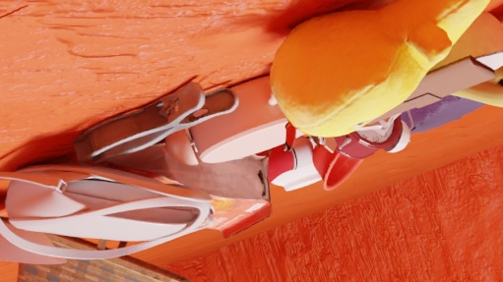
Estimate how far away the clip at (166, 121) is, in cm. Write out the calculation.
Edges: (75, 155), (229, 88)
Real span ≈ 15.4 cm
Span in pixels = √((229 − 75)² + (155 − 88)²) = 168 px
Focal length ≈ 900 px
Distance from the camera = focal length × real span ÷ span in pixels = 900 × 15.4 ÷ 168 = 82.5 cm
